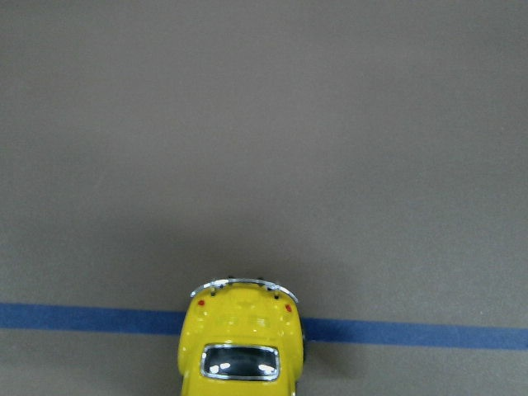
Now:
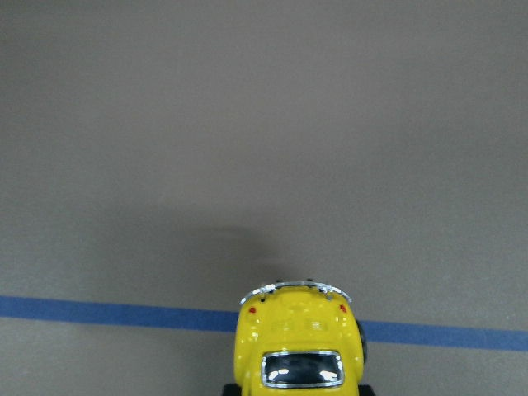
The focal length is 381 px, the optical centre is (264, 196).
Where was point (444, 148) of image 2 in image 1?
[412, 130]
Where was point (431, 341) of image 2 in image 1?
[401, 341]
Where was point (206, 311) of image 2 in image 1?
[150, 311]
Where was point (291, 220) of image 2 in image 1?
[246, 208]
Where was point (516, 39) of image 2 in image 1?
[486, 14]
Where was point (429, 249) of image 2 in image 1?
[397, 239]
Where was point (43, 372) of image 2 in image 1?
out of view
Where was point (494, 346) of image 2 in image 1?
[467, 345]
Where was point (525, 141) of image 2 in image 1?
[497, 123]
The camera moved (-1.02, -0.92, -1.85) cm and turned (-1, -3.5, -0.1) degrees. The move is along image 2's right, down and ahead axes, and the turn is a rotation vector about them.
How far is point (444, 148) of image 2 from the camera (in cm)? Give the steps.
Same point in image 1: (412, 130)
Lens distortion: small
With the camera's turn undone = (412, 130) rotated by (1, 3.5, 0.1) degrees = (440, 122)
Parallax in y = 122 - 148 = -26 px
Pixels from centre = 122 - 196 = -74 px
Depth = (focal length * move down - pixels from centre * move ahead) / parallax = (381 * (-0.92) - (-74) * (-1.85)) / (-26) = (-350.52 - 136.9) / (-26) = -487.42 / (-26) = 18.7 cm
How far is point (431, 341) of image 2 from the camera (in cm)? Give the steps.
Same point in image 1: (401, 341)
Lens distortion: small
With the camera's turn undone = (401, 341) rotated by (1, 3.5, 0.1) degrees = (427, 337)
Parallax in x = 427 - 431 = -4 px, too small to triangulate
Estimated depth ~ 18.0 cm
